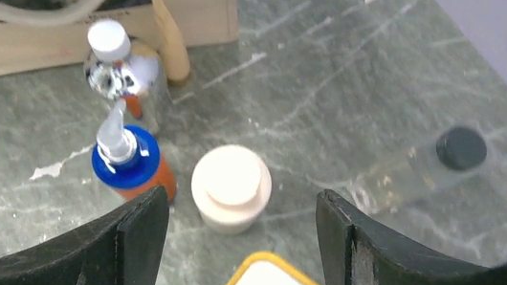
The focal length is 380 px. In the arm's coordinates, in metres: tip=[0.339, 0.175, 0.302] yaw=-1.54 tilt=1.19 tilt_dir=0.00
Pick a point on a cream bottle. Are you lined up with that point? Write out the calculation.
Cream bottle: at (231, 187)
Spot straight below the gripper: (233, 241)
Gap right in the image ≈ -0.006 m
Gap up in the image ≈ 0.031 m
Image right, in the arm's axes = (cos(yaw), sin(yaw)) = (cos(-1.54), sin(-1.54)) = (0.031, -1.000)
Image up, in the arm's axes = (-sin(yaw), cos(yaw)) = (1.000, 0.031)
Move = gap right × image right + gap up × image up = -0.006 × (0.031, -1.000) + 0.031 × (1.000, 0.031) = (0.031, 0.007) m
Target = tip + move = (0.339, 0.175) + (0.031, 0.007) = (0.370, 0.182) m
Length of the move = √(0.031² + 0.007²) = 0.032 m
Lined up (within 0.02 m)? 0.032 ≥ 0.02, so no
